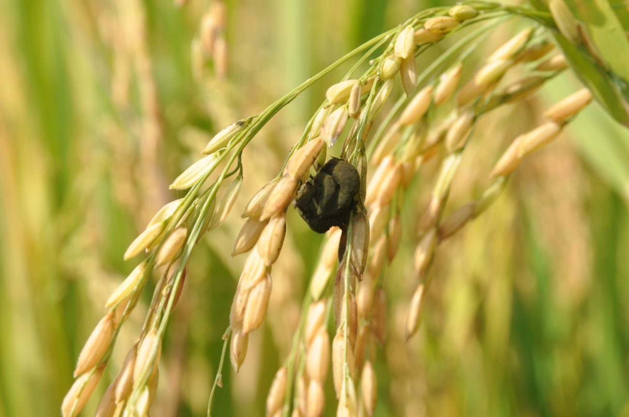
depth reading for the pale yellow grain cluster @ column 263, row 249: 0.11 meters
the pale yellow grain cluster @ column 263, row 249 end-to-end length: 0.03 meters
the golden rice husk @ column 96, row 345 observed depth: 0.12 meters
